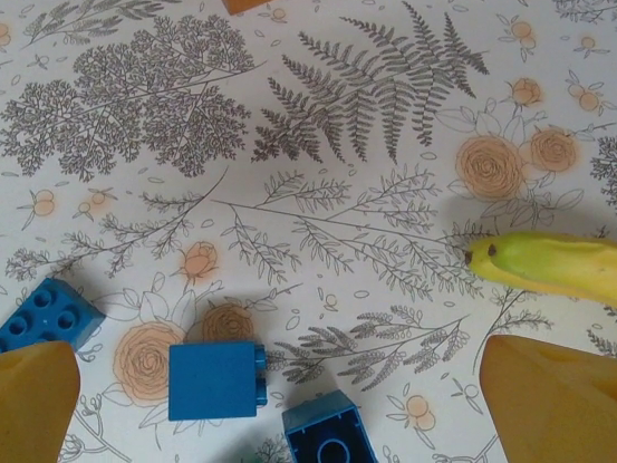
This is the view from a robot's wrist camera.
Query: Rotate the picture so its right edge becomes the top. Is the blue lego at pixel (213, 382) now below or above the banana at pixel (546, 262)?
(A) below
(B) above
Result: A
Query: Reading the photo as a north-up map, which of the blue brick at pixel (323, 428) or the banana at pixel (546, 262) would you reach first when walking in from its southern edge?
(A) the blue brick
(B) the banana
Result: A
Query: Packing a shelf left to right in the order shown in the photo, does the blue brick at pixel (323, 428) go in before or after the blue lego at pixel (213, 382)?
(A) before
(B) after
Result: B
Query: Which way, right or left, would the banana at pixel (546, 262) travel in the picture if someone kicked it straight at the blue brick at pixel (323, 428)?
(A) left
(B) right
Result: A
